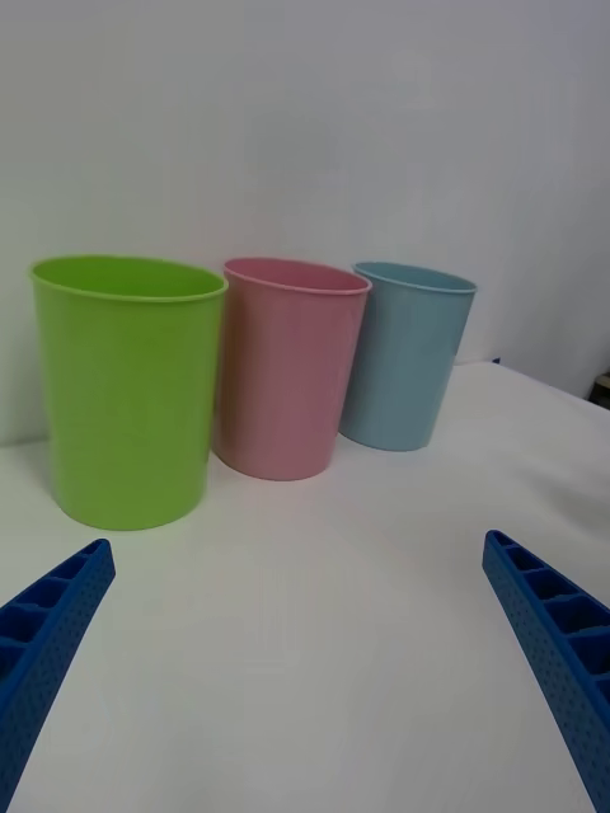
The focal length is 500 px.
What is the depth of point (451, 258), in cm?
83.8
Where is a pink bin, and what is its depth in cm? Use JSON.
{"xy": [289, 348], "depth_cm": 48.3}
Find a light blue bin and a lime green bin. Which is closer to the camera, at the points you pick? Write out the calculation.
Light blue bin: at (409, 339), depth ~ 57.8 cm
Lime green bin: at (130, 371), depth ~ 38.3 cm
Compare the depths: 38.3 < 57.8
Closer: lime green bin
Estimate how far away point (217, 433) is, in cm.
57.4
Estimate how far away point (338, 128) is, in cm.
61.0
